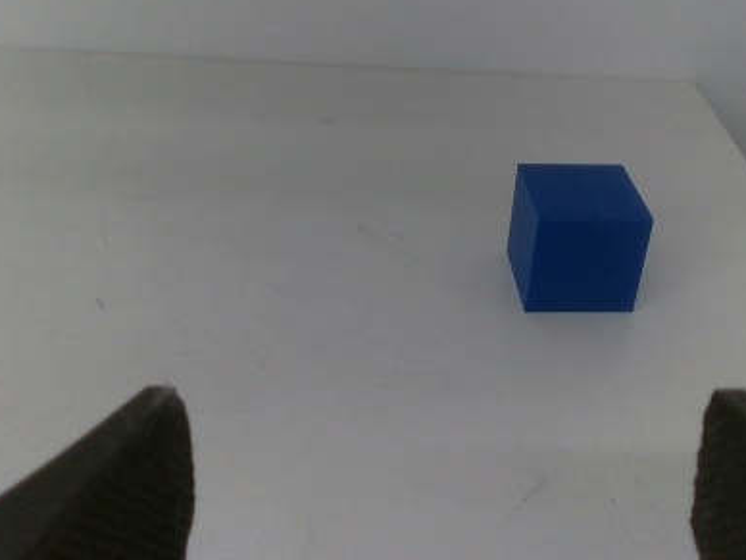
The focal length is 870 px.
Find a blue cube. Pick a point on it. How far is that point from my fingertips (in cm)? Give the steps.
Where the fingertips would meet: at (452, 444), depth ≈ 11.9 cm
Blue cube: at (581, 216), depth ≈ 37.9 cm
Ahead = object depth - fingertip depth = 37.9 - 11.9 = 26.0 cm
Right of the fingertips ≈ 7.1 cm
Down from the fingertips ≈ -3.0 cm
Distance = sqrt(ahead^2 + right^2 + down^2) = sqrt(26.0^2 + 7.1^2 + (-3.0)^2) = 27.1 cm
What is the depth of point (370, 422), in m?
0.342
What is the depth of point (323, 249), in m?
0.439
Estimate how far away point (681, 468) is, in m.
0.334
